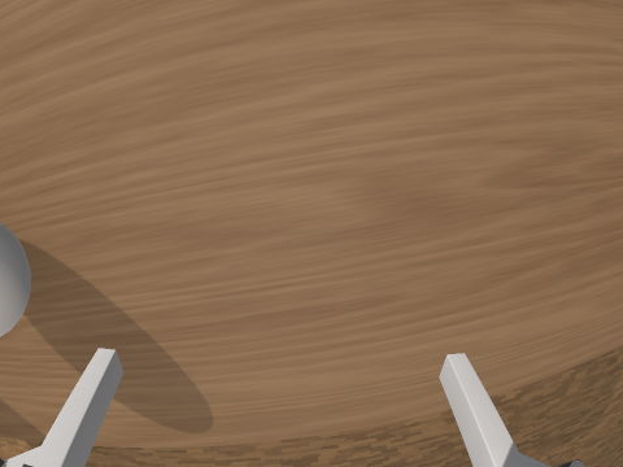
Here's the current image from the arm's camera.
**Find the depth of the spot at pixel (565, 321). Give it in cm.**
19.2 centimetres

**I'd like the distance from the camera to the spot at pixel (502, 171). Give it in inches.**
6.0 inches

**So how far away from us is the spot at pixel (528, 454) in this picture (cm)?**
188.7 centimetres

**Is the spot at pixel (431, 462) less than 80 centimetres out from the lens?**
No

